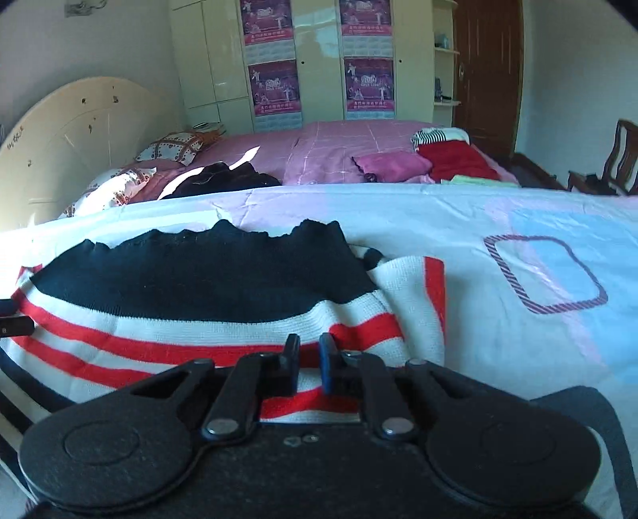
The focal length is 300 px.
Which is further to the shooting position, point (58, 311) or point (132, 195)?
point (132, 195)

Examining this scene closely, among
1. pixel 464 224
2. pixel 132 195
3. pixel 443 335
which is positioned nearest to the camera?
pixel 443 335

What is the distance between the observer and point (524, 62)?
1.888 meters

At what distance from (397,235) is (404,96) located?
2328 mm

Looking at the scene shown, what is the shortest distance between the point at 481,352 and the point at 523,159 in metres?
3.460

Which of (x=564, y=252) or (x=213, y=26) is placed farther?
(x=213, y=26)

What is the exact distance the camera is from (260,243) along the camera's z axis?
248mm

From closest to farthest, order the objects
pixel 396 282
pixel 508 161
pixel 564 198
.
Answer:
pixel 396 282
pixel 564 198
pixel 508 161

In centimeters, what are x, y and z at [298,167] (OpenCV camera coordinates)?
(-5.6, -39.0, 107.2)

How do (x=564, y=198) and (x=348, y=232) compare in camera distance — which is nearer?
(x=348, y=232)

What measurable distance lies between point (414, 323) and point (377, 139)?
4.425 feet

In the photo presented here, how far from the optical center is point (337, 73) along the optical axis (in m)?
1.935

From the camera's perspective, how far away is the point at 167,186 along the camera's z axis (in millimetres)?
1212

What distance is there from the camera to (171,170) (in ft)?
4.340

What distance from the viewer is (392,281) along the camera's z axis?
19.1cm

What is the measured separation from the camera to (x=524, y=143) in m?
2.448

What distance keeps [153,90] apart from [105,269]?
6.938ft

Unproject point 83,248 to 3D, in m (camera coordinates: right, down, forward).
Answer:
(-0.276, -0.028, 0.281)

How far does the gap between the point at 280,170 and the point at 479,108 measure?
2.499m

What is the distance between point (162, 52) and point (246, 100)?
837 millimetres

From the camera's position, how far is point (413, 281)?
191 millimetres

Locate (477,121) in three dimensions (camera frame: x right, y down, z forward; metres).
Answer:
(1.692, -1.537, 2.432)

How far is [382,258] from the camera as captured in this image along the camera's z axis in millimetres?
222
